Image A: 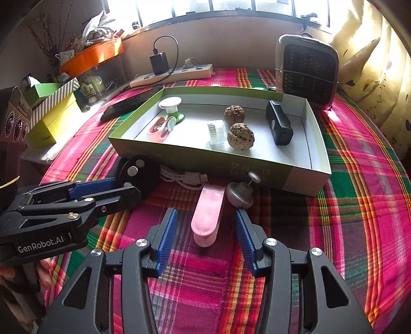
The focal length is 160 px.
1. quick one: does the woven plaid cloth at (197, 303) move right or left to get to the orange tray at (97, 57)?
left
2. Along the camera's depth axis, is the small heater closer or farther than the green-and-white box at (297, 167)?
farther
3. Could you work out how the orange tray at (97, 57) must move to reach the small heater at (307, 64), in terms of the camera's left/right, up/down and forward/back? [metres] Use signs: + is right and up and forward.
0.52, -0.21, -0.16
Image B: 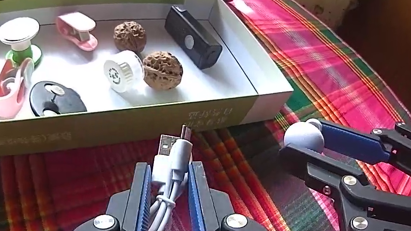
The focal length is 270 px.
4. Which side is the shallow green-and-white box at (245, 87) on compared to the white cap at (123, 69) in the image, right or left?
right
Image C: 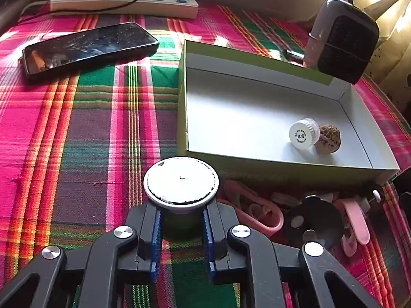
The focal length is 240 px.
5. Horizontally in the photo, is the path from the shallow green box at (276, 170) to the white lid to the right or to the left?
left
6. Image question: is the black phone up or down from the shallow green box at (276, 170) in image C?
up
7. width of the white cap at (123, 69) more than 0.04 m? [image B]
No
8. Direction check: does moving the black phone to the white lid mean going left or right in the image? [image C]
right
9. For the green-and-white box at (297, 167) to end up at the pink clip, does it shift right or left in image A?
left
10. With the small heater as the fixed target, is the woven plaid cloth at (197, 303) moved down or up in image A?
up
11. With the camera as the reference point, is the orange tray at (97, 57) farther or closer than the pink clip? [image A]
farther
